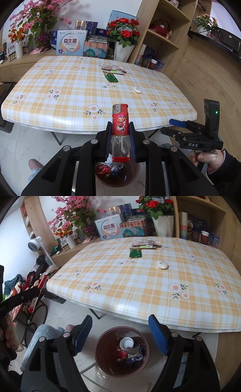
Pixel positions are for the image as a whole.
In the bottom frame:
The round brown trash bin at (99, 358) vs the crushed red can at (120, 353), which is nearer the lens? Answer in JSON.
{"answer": "round brown trash bin"}
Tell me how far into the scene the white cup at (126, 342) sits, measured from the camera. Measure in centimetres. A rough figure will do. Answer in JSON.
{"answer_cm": 52}
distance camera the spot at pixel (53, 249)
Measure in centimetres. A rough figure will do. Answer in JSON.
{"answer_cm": 134}
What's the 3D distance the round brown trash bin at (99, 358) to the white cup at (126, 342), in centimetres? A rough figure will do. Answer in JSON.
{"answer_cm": 21}
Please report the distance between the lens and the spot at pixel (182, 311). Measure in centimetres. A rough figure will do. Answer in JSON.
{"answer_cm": 19}
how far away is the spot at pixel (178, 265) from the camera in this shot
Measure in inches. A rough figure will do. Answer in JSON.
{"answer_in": 12}
